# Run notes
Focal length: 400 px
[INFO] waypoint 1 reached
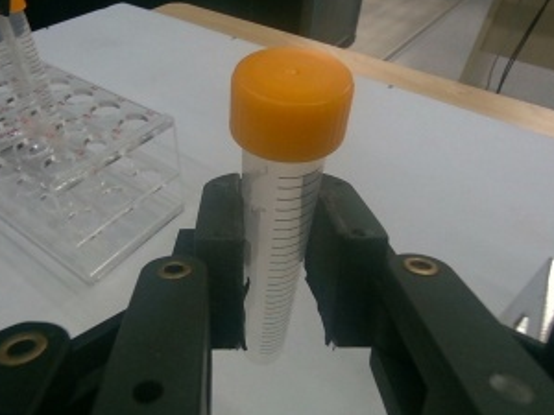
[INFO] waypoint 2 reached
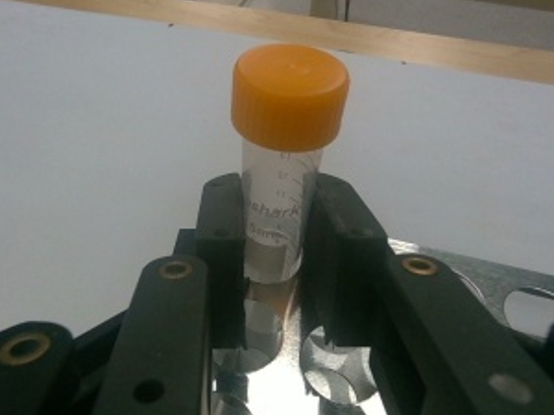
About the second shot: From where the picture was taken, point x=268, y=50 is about 6.8 centimeters away.
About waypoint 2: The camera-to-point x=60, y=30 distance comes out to 34.0 centimeters.
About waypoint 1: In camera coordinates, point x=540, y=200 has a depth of 30.8 centimeters.
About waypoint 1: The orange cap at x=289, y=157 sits 6.4 centimeters from the camera.
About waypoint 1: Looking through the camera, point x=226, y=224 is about 7.3 centimeters away.
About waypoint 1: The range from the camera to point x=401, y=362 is 7.3 centimeters.
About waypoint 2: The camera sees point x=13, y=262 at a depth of 18.5 centimeters.
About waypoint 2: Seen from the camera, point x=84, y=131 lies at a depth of 25.2 centimeters.
